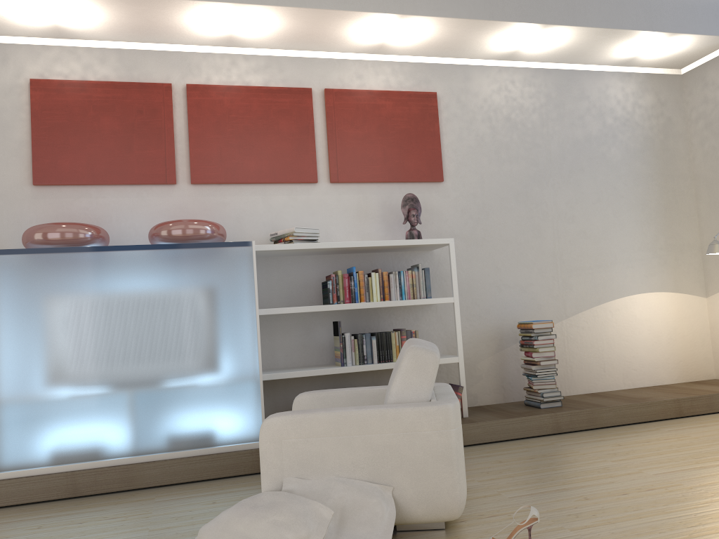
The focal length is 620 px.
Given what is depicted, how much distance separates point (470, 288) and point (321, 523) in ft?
10.5

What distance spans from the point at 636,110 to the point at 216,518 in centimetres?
537

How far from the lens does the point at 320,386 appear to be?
498 cm

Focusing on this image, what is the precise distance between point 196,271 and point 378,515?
216 centimetres

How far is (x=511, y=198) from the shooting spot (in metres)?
5.59

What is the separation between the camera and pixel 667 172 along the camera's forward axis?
607 centimetres

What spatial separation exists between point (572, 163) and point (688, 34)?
1.43 m

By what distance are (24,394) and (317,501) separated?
86.6 inches

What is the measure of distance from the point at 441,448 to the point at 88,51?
3986mm

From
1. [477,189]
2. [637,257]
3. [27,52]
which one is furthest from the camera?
[637,257]

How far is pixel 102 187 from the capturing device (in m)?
4.69

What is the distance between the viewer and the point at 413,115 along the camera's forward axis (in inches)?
211

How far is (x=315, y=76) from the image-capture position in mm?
5211

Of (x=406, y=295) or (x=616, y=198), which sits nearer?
(x=406, y=295)

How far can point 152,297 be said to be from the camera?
406cm

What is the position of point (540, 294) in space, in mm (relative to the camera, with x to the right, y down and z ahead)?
(1619, 223, 5577)

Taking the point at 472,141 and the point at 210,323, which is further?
the point at 472,141

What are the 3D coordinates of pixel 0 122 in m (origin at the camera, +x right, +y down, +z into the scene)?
(-2.62, -1.07, 4.54)

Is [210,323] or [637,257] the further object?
[637,257]

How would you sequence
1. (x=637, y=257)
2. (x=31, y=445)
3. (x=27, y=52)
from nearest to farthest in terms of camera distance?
(x=31, y=445) < (x=27, y=52) < (x=637, y=257)

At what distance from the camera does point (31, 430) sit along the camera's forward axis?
3.81 m

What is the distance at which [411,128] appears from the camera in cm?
535

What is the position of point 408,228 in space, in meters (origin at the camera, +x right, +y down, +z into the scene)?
(0.42, -0.35, 5.30)
